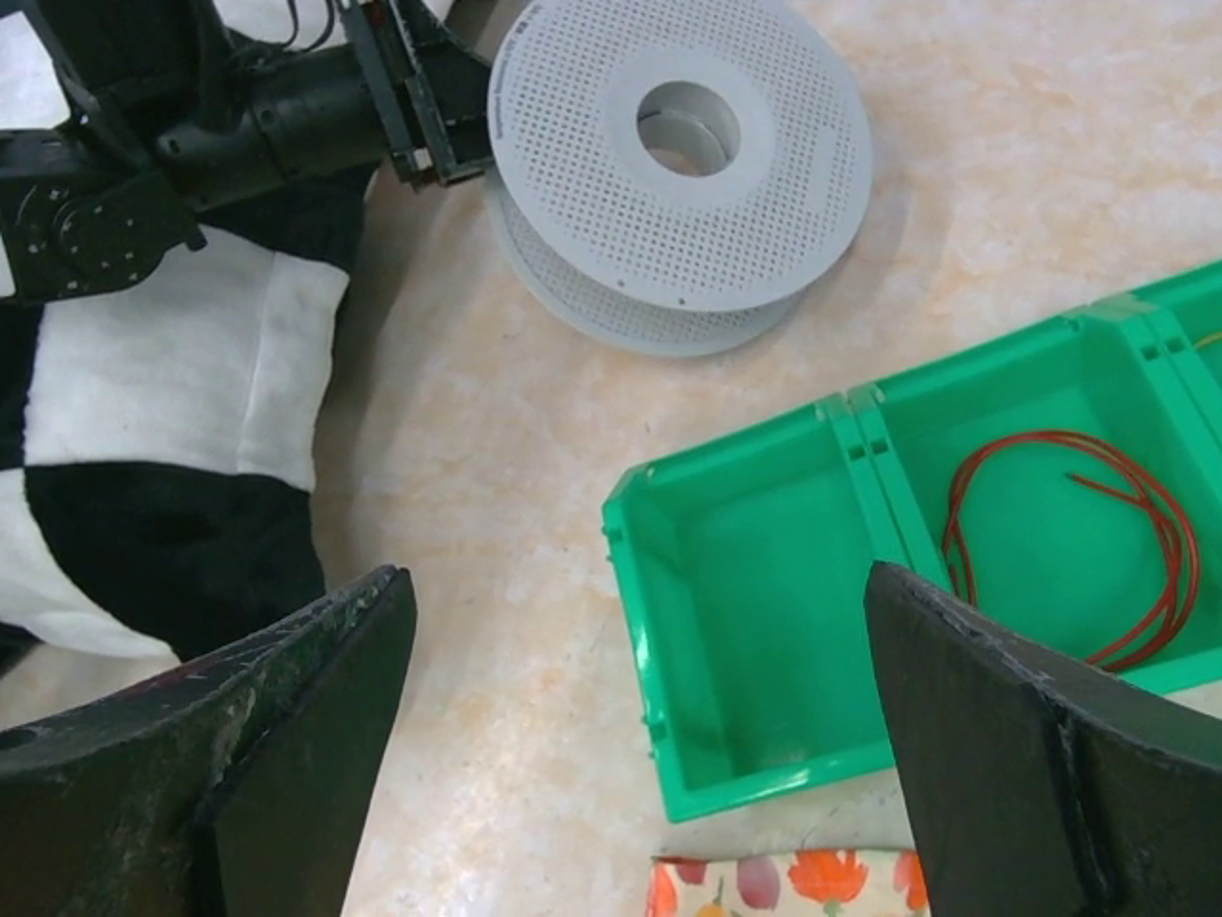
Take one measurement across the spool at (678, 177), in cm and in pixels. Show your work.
Physical size ≈ 19.8 cm
Endpoints: (491, 177), (871, 177)
Apparent size = 871 − 491 = 380 px
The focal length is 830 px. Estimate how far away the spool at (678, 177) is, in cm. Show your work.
Distance from the camera = focal length × physical size ÷ apparent size = 830 × 19.8 ÷ 380 = 43.2 cm
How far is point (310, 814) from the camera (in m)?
0.103
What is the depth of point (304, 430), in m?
0.478
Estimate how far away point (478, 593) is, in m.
0.479
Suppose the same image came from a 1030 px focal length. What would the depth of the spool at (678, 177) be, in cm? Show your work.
Distance from the camera = focal length × physical size ÷ apparent size = 1030 × 19.8 ÷ 380 = 53.7 cm
